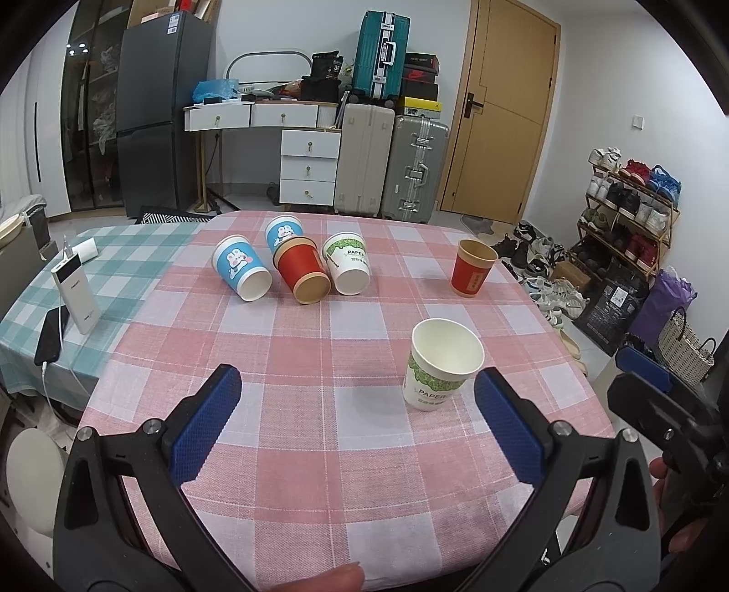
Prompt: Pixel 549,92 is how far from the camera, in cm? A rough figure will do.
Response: 200 cm

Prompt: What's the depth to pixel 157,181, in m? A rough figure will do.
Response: 1.52 m

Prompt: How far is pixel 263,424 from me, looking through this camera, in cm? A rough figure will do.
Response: 25 cm

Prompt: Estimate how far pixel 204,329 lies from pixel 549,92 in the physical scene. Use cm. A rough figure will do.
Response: 369 cm

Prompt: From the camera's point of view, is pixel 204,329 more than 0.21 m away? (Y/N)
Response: Y

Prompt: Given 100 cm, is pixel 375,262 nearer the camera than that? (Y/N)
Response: Y

